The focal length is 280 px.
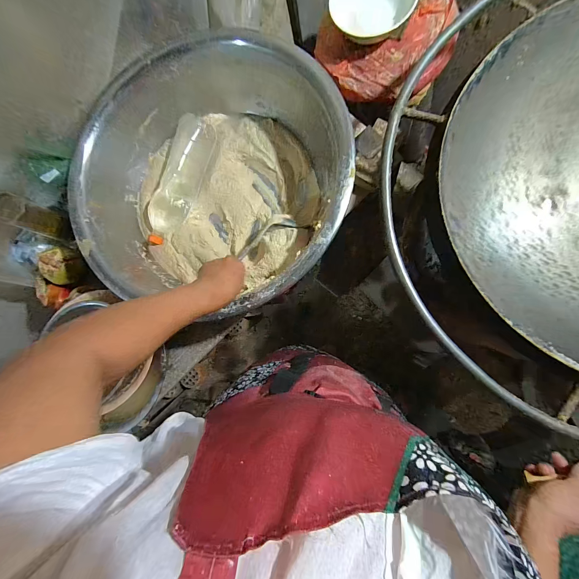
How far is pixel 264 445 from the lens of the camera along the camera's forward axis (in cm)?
18.8

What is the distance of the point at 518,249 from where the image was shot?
426 mm

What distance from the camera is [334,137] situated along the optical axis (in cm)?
54.3

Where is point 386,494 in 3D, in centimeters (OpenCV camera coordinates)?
(5.3, 11.2, 15.0)

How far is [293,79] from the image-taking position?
592mm

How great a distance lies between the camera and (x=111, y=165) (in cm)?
66.4

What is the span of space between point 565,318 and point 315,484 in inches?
18.52

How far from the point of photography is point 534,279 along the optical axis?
42.1cm

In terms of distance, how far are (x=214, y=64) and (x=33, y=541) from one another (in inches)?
32.31

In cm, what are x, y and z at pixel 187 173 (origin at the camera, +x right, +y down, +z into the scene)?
(-25.8, -29.3, 70.0)

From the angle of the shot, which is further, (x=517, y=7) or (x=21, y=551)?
(x=517, y=7)

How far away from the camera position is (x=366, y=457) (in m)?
0.172

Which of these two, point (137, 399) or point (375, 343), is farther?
point (375, 343)

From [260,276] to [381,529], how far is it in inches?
19.75

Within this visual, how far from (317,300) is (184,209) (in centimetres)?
76.6

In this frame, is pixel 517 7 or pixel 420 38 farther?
pixel 517 7

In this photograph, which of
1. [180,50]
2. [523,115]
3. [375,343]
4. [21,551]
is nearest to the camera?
[21,551]

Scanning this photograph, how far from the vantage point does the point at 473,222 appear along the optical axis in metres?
0.439

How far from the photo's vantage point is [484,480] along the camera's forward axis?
98.7 centimetres

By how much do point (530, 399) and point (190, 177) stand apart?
1.226 metres

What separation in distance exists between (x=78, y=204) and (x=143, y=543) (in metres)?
0.690

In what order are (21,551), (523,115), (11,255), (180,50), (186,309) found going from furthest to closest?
1. (11,255)
2. (180,50)
3. (523,115)
4. (186,309)
5. (21,551)

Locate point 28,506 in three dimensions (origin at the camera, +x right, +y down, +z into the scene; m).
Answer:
(-0.123, 0.102, 0.131)
